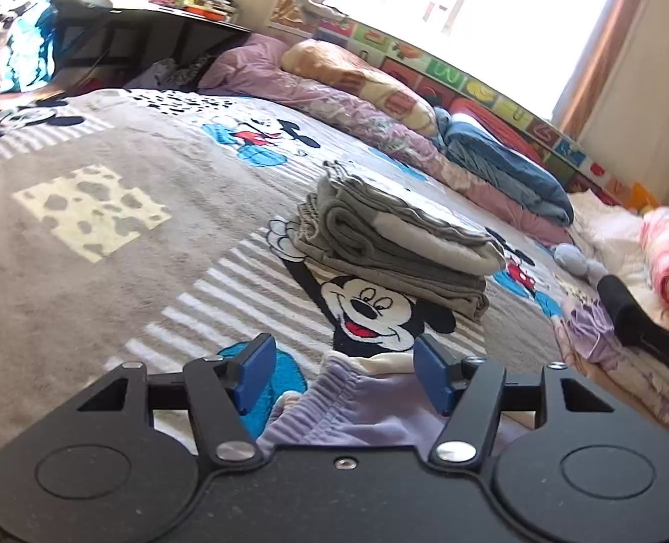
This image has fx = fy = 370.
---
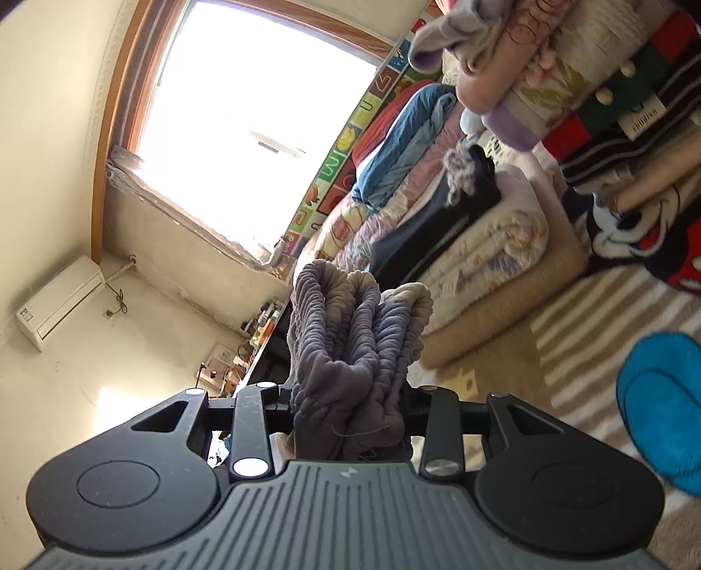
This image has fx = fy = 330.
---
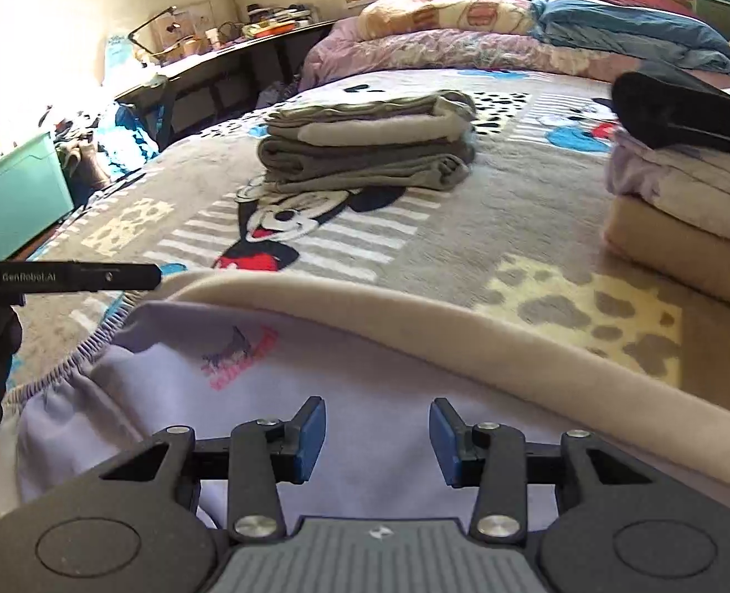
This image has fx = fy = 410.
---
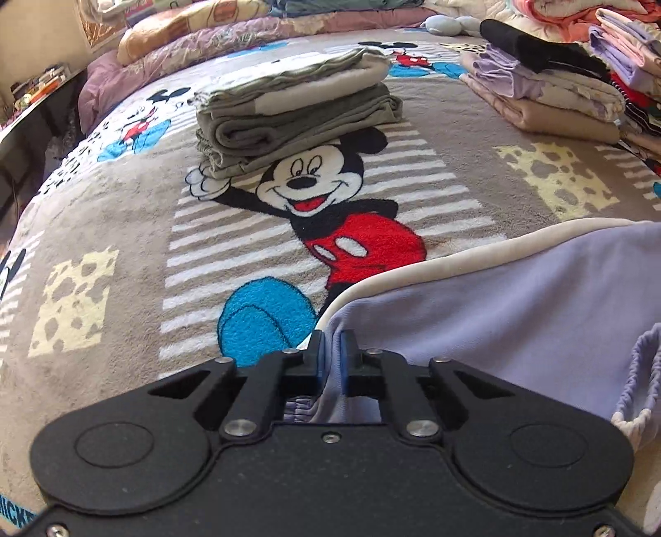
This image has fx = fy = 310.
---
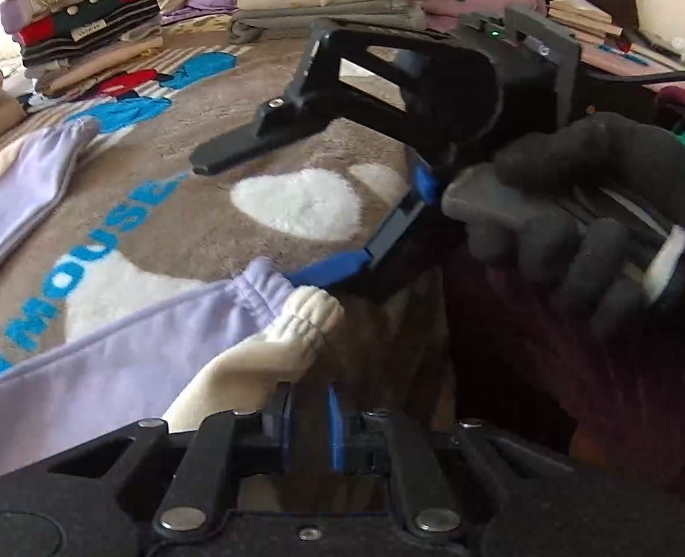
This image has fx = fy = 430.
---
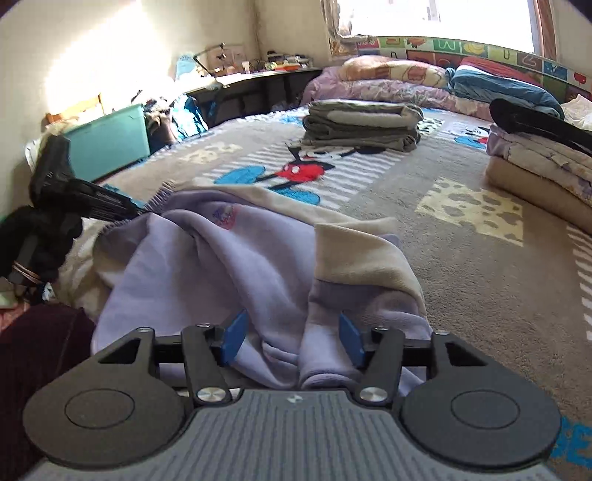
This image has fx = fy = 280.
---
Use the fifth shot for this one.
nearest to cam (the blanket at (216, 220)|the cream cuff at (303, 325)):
cream cuff
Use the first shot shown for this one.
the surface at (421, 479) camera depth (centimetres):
5.4
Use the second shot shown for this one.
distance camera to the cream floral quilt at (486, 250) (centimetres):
28.1
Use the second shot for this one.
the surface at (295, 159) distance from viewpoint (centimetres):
172.1
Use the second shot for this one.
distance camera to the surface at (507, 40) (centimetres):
14.0
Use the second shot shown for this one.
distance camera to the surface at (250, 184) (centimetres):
184.3
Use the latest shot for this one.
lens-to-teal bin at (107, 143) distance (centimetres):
103.6
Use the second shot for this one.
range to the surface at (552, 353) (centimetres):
23.9
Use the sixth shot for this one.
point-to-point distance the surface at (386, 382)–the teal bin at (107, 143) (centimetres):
144.6
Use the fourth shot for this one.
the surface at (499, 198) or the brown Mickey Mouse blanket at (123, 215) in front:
surface at (499, 198)
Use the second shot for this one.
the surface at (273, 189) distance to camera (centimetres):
183.5
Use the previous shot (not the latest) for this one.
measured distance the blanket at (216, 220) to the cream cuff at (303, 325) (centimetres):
11.9
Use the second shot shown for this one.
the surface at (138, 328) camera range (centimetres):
207.8
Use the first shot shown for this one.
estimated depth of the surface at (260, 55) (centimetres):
120.6
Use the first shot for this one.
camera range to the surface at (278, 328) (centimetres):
30.2
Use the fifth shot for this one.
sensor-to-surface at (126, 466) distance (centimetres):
6.7
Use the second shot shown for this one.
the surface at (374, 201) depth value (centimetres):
120.5
